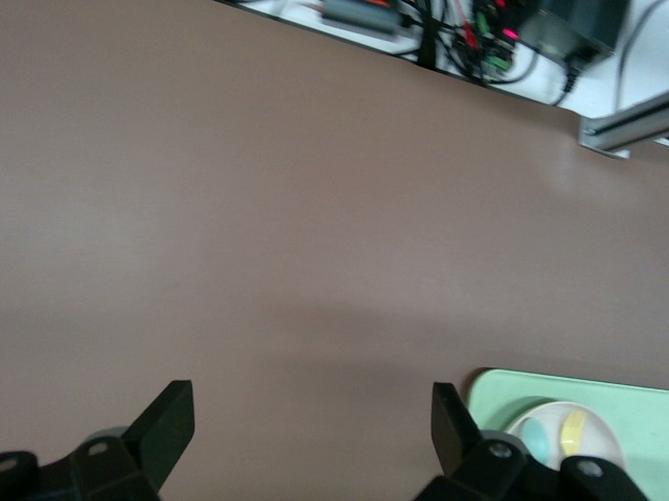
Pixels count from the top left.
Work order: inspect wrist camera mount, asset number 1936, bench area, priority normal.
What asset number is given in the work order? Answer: 1936
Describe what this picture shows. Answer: A robot gripper is above a plain brownish surface, with a light green tray holding a round white dish at the lower right and cables and electronics at the top.
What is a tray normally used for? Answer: It is used for holding or carrying things such as food and dishes.
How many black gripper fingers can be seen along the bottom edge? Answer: Two
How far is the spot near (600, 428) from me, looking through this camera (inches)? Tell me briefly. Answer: Somewhere near 20.0 in.
